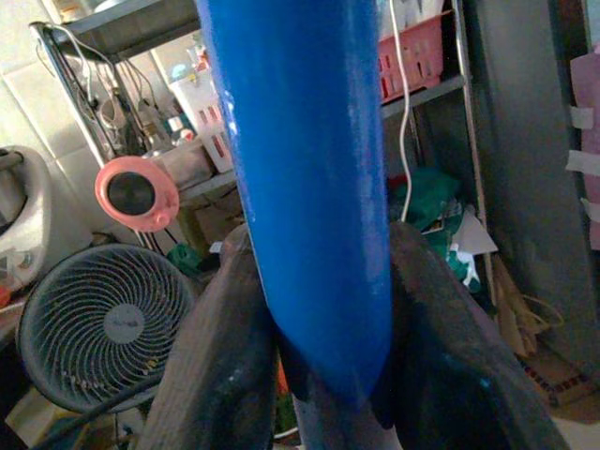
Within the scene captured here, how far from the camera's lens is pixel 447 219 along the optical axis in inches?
35.95

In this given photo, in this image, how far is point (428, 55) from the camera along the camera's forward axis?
0.775 meters

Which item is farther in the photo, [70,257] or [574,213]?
[574,213]

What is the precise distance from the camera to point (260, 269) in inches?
2.38

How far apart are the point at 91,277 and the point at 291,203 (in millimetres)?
649

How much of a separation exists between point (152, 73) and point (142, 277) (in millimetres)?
671

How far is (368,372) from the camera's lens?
2.41 inches

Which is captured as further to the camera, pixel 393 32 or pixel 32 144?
pixel 32 144

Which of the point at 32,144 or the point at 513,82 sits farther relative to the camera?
the point at 32,144

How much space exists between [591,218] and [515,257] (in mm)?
291

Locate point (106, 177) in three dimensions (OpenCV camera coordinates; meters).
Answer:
(-0.384, -0.087, 0.732)

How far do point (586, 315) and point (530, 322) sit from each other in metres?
0.135

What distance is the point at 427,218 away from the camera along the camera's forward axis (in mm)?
909

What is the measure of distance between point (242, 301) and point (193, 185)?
31.36 inches

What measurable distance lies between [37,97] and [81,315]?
0.818m

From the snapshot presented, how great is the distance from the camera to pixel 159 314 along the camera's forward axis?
67.8cm

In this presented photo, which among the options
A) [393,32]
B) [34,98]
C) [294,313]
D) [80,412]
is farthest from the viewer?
[34,98]

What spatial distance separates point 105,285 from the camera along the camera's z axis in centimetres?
61.4

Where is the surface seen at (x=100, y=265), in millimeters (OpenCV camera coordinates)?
(-330, 73, 611)

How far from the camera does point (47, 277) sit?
559 millimetres

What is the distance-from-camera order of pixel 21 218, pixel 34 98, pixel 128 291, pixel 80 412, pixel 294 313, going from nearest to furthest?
pixel 294 313 → pixel 80 412 → pixel 128 291 → pixel 21 218 → pixel 34 98

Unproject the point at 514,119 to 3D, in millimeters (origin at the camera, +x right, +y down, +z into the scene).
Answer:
(428, -205, 747)

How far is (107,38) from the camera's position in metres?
0.797
